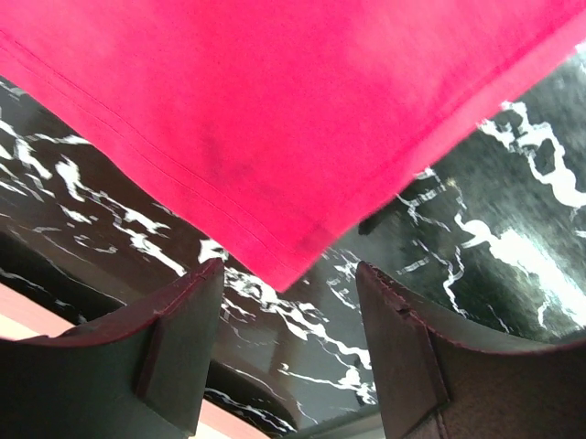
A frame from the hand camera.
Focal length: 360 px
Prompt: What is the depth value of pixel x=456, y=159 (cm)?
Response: 13.1

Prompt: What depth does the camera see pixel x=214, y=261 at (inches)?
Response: 5.6

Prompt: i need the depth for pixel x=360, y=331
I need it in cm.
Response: 19.8

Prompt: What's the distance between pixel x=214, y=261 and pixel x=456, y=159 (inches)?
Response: 3.9

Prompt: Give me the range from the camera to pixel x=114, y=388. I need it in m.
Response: 0.061

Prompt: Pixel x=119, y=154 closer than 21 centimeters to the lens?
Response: yes

